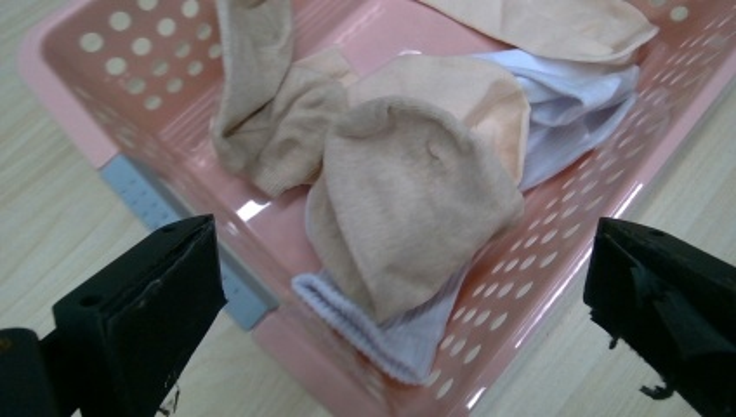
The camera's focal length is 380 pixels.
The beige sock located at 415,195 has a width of 9 cm.
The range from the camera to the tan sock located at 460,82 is 19 cm.
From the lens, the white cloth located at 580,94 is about 18 cm away.
